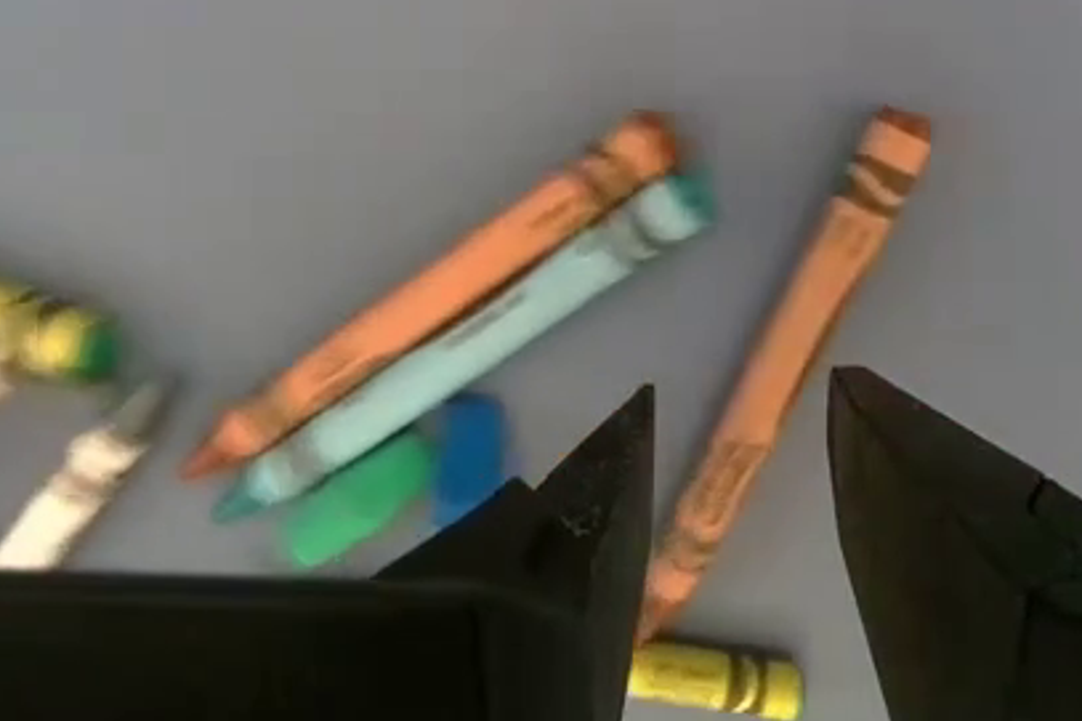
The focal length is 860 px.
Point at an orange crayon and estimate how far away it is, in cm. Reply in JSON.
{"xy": [806, 315], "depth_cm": 12.0}
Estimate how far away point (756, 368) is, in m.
0.12
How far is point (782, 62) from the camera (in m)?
0.12
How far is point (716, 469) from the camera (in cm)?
12.6
